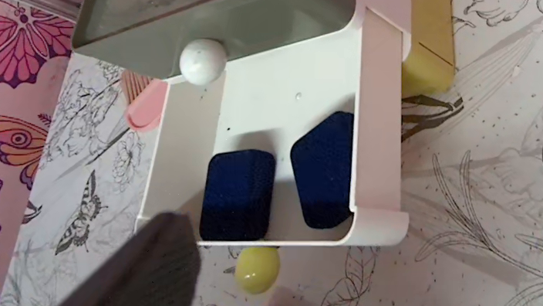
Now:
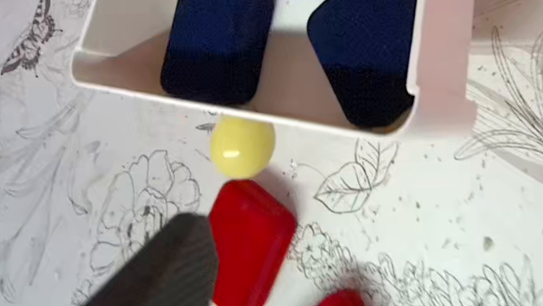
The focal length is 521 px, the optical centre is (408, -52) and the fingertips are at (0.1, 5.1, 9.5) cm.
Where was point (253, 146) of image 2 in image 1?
[264, 269]
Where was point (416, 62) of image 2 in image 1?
[354, 190]
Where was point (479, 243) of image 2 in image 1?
out of view
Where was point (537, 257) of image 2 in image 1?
out of view
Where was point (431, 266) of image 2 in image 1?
out of view
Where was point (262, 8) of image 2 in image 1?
[267, 166]
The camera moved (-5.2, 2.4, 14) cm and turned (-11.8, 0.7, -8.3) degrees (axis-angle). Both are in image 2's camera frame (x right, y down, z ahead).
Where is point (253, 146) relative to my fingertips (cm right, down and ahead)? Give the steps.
Match in image 1: (264, 269)
Lens distortion: small, but non-square pixels can throw off triangulation
Depth ≈ 23.1 cm
Right of the camera ≈ -6.9 cm
Down from the camera ≈ 8.2 cm
From the fingertips = (right, down, depth) − fingertips = (-6.9, 8.2, 23.1) − (0.1, 5.1, 9.5) = (-7.0, 3.1, 13.6) cm
Between the fingers? no
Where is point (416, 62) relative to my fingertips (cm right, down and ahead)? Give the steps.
Match in image 1: (354, 190)
Lens distortion: small
Without the rotation = (354, 190) rotated by (11.8, -0.7, 8.3) degrees = (327, 60)
Shift in x = 327 − 416 = -89 px
Pixels from centre = 327 − 408 = -81 px
Depth = (focal length × move right − pixels from centre × move ahead) / shift = (521 × (-5.2) − (-81) × 14) / (-89) = (-2709.2 − (-1134)) / (-89) = -1575.2 / (-89) = 17.7 cm
Right of the camera ≈ 0.3 cm
Down from the camera ≈ 3.7 cm
From the fingertips = (right, down, depth) − fingertips = (0.3, 3.7, 17.7) − (0.1, 5.1, 9.5) = (0.2, -1.4, 8.2) cm
Between the fingers? no
